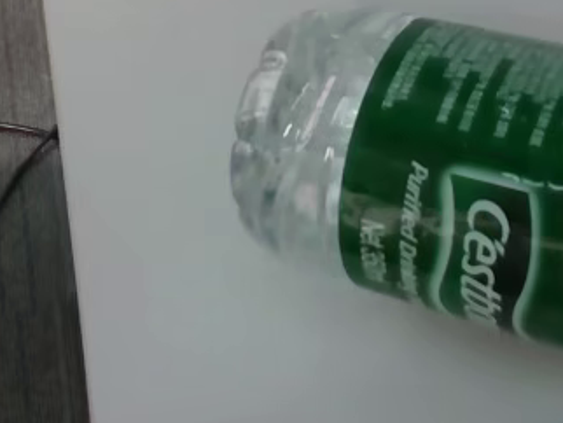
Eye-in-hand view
The scene depth at the surface at x=492, y=415 is 229 mm.
The scene depth at the surface at x=93, y=104 is 300 mm.
The scene depth at the surface at x=210, y=401 is 254 mm.
The scene depth at the surface at x=520, y=376 is 230 mm.
The scene depth at the surface at x=95, y=154 is 293 mm.
